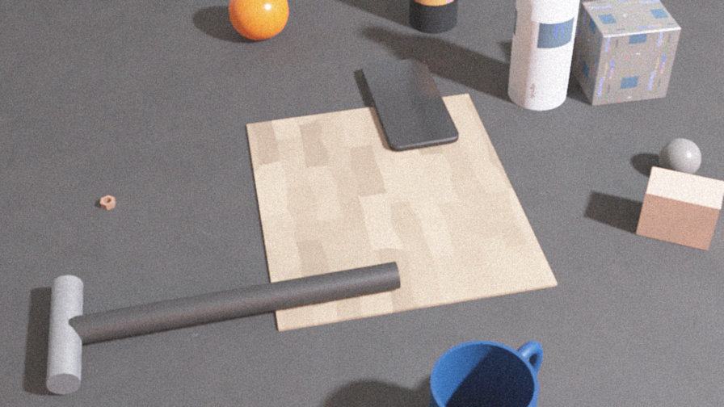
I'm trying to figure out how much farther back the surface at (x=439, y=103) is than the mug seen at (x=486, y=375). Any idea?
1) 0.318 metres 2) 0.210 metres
1
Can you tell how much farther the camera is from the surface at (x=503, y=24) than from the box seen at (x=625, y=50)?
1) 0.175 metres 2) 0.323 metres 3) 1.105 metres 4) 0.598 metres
1
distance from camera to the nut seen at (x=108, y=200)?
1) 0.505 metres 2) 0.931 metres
2
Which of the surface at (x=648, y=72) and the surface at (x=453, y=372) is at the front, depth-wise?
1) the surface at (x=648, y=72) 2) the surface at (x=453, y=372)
2
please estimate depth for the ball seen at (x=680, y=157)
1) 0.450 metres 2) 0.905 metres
2
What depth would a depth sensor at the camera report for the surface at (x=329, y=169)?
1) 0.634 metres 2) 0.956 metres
2
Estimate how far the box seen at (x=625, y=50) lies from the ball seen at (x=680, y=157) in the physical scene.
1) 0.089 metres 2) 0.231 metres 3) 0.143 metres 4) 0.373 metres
3
